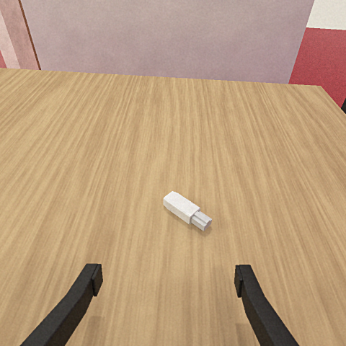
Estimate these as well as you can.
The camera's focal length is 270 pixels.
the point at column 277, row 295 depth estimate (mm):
204
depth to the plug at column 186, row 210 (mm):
249
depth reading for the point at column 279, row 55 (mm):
643
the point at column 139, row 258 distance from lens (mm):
226
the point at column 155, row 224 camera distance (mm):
253
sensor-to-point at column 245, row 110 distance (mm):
421
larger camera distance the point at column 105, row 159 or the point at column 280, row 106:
point at column 280, row 106
